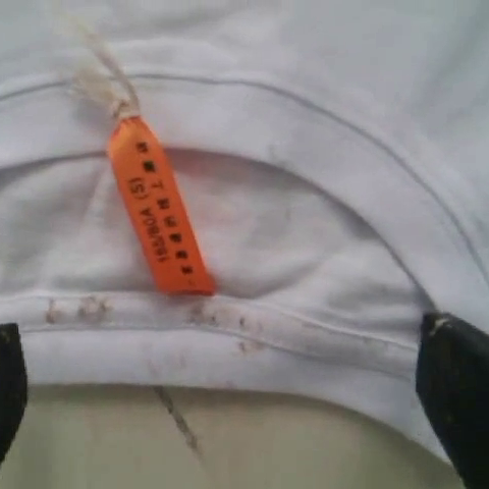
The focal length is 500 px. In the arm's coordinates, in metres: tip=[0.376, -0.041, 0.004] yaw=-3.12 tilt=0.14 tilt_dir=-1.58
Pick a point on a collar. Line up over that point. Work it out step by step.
Collar: at (225, 337)
Where the gripper would land: (218, 309)
Offset right in the image: about 0.003 m
Offset up in the image: about -0.009 m
Image right, in the arm's axes = (cos(yaw), sin(yaw)) = (cos(-3.12), sin(-3.12)) = (-1.000, -0.022)
Image up, in the arm's axes = (-sin(yaw), cos(yaw)) = (0.022, -1.000)
Move = offset right * image right + offset up * image up = 0.003 * (-1.000, -0.022) + (-0.009) * (0.022, -1.000) = (-0.003, 0.009) m
Goal = tip + move = (0.376, -0.041) + (-0.003, 0.009) = (0.373, -0.032) m
Length of the move = sqrt((-0.003)^2 + 0.009^2) = 0.009 m
Lined up before moving (within 0.02 m)? 0.009 < 0.02, so yes
